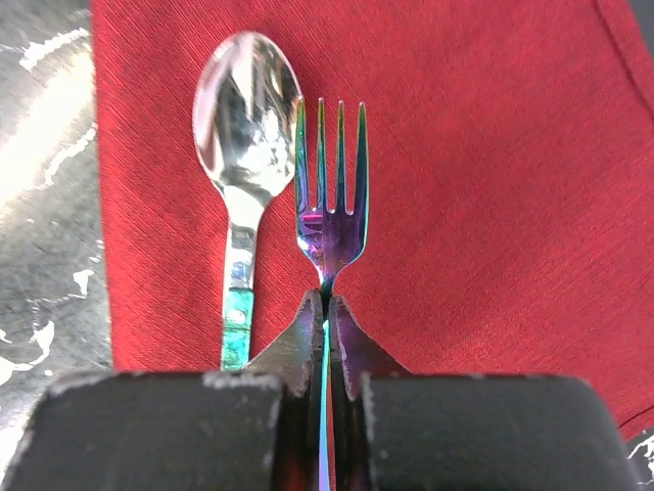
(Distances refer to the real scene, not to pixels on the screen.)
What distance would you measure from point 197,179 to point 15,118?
2.85 inches

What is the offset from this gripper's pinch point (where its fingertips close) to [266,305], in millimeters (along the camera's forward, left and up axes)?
(31, 27, -6)

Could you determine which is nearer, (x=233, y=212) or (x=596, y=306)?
(x=233, y=212)

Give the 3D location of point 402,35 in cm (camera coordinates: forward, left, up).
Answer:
(15.5, -2.8, 8.4)

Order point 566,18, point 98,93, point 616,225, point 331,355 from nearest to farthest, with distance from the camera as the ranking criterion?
point 331,355
point 98,93
point 566,18
point 616,225

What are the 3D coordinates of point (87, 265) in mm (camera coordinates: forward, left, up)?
(173, 106, -7)

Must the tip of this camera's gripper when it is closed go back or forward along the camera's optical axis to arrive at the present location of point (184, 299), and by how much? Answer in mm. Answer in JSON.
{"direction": "forward", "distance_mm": 22}

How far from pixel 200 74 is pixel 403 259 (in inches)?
4.48

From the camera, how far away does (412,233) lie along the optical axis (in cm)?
18.2

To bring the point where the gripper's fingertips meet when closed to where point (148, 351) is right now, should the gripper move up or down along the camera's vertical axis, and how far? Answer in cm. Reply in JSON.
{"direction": "down", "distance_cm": 2.5}

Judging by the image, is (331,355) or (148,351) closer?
(331,355)

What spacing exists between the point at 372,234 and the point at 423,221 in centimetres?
2.4

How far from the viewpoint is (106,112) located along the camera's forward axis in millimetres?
144

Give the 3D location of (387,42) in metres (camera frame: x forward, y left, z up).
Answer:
(0.155, -0.022, 0.081)

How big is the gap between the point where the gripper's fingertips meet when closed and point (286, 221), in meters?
0.042

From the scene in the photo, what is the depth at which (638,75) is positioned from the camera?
174mm

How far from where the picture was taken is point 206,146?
0.498ft

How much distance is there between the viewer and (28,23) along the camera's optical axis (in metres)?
0.144

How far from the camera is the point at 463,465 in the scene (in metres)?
0.029

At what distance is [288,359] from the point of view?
85 mm

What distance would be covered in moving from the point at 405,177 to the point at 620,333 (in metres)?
0.155

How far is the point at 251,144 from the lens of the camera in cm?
14.7

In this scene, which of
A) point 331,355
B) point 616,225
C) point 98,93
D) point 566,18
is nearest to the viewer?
point 331,355

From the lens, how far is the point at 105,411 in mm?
32
